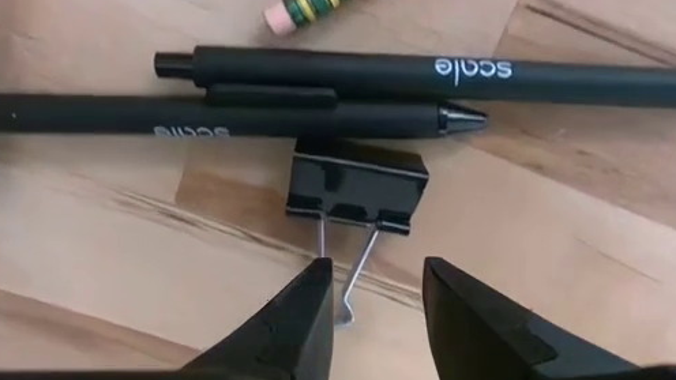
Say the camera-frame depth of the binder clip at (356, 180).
10.8 cm
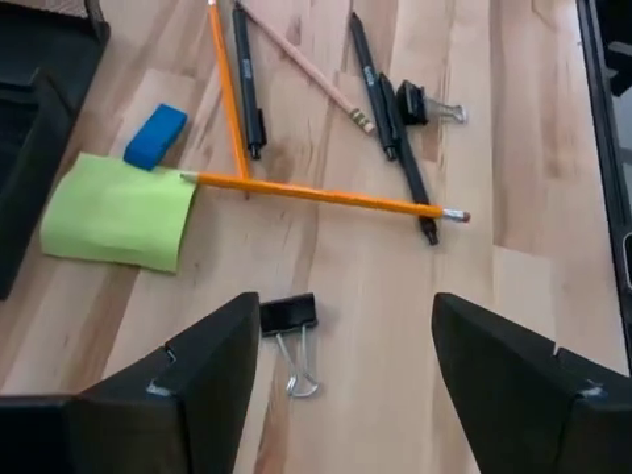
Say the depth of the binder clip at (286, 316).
24.6 cm
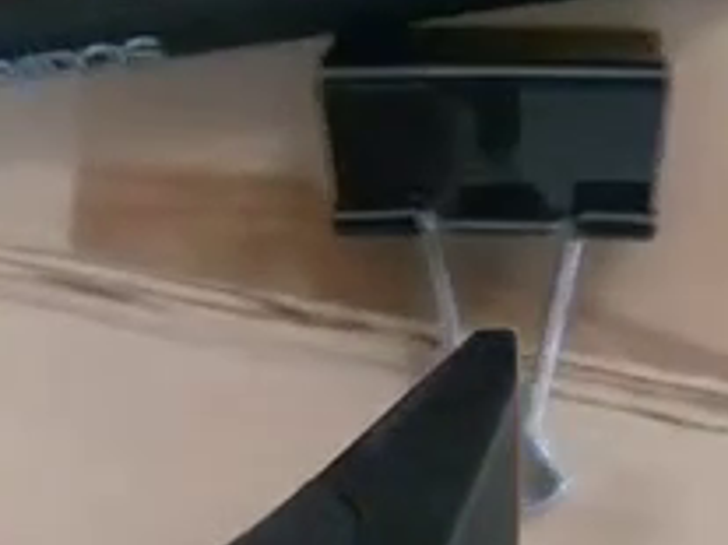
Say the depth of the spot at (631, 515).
13.4 cm
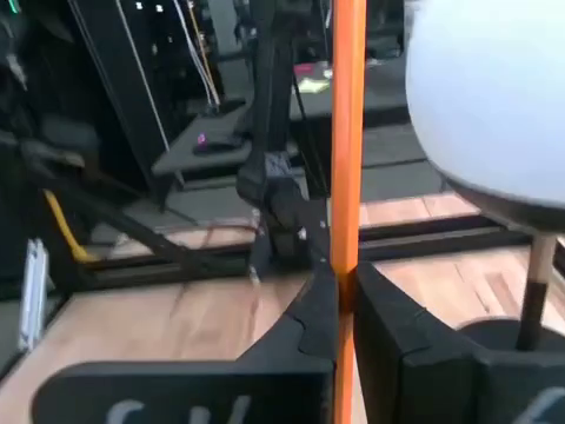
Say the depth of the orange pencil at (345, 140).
9.5 cm
